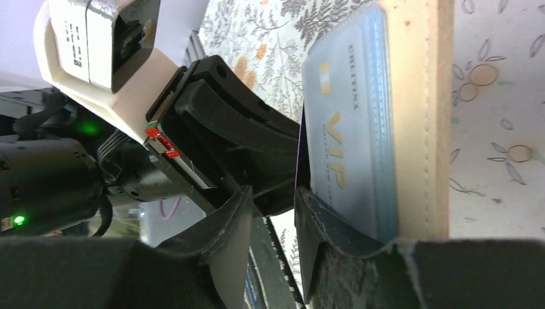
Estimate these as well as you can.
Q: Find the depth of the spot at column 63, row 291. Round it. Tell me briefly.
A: I'd estimate 3 centimeters.
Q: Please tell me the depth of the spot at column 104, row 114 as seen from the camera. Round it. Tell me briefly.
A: It's 13 centimeters away.
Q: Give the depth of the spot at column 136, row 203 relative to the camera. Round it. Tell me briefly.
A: It's 20 centimeters away.
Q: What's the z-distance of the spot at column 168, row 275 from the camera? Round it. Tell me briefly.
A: Its depth is about 4 centimeters.
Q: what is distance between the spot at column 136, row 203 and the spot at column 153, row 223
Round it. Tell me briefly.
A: It comes to 55 centimeters.
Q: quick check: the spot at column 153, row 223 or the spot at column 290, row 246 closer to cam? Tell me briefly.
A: the spot at column 290, row 246
